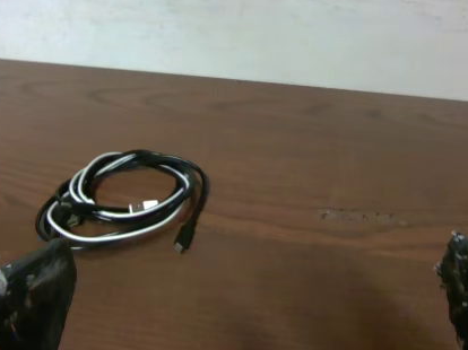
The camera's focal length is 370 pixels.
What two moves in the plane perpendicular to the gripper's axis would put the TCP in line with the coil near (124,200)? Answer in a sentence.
Move the gripper 12.4 centimeters to the left and 12.5 centimeters down.
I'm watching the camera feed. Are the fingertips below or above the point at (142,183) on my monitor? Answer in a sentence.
In the photo, the fingertips are below the point at (142,183).
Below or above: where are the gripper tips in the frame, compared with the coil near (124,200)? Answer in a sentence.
The gripper tips appear below the coil near (124,200) in the frame.
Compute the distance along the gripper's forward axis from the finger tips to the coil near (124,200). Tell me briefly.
Approx. 22.9 centimeters.
